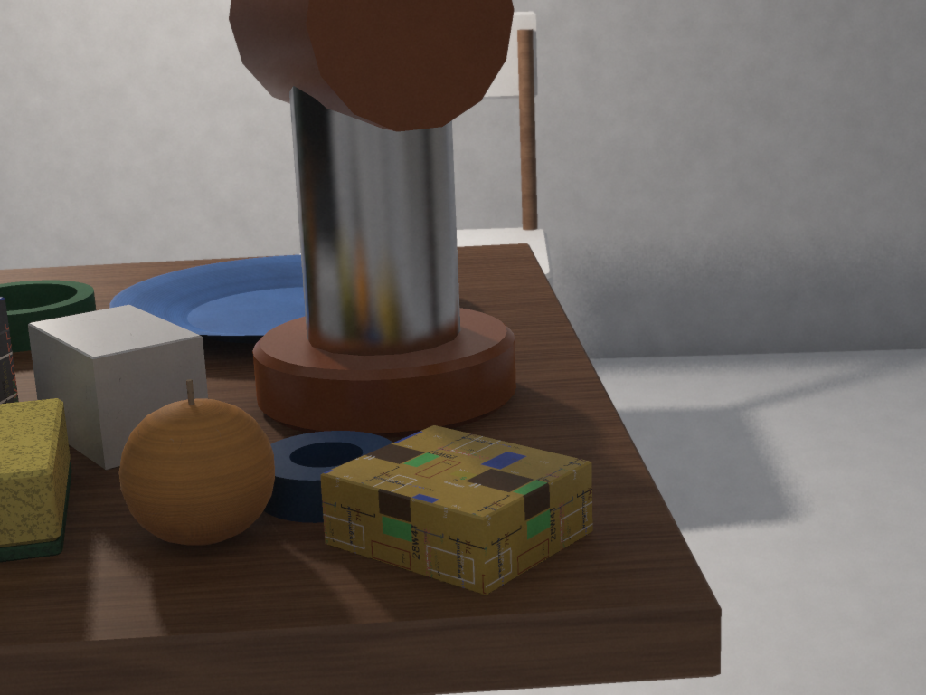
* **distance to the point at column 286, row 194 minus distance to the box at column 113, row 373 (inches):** 103
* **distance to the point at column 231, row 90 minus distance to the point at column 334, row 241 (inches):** 99
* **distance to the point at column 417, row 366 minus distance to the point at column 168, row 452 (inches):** 5
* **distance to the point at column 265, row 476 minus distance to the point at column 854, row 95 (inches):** -103
